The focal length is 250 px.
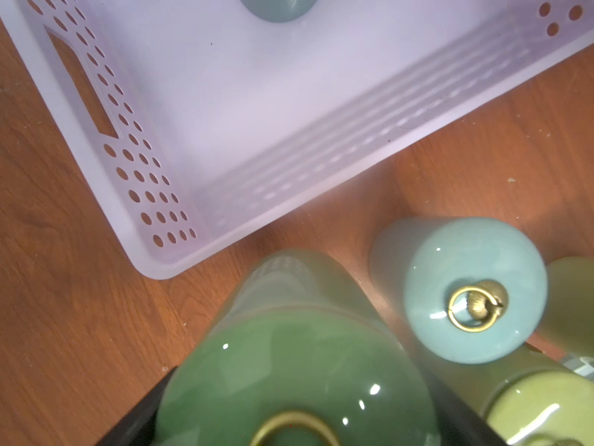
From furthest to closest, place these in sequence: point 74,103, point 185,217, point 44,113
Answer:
point 44,113, point 185,217, point 74,103

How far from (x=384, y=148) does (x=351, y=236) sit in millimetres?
101

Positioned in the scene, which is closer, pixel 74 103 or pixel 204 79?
pixel 74 103

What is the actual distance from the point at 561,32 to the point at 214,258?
12.48 inches

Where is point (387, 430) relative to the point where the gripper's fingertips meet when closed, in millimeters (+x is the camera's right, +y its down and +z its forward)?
(21, -5, -35)

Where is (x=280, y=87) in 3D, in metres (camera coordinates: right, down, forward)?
(-0.014, -0.109, 0.219)

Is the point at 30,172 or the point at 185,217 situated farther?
the point at 30,172

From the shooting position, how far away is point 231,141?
222 mm

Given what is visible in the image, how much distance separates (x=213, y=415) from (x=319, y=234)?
173 millimetres

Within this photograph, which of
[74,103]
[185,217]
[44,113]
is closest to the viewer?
[74,103]

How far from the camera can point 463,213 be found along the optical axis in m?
0.221

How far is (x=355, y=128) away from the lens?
21.8cm

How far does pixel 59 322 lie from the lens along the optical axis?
0.235 metres

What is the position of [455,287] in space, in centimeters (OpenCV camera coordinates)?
(8.4, 3.2, 13.1)

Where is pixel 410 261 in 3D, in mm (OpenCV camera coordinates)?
(64, 20, 141)

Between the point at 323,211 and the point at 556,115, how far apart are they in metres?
0.214

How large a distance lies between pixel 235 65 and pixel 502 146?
24.1cm

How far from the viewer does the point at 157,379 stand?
0.771 feet

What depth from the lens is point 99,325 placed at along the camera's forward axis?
0.768 feet

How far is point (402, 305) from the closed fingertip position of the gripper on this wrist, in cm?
7.8

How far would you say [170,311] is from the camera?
0.232m

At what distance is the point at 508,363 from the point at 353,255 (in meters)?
0.122

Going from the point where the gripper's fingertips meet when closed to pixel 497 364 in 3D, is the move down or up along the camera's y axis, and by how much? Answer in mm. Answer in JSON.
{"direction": "down", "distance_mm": 31}

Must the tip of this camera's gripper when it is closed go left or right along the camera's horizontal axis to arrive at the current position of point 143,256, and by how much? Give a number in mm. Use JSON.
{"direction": "left", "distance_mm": 90}

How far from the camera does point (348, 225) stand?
224mm

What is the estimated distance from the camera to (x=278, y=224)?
0.742 ft
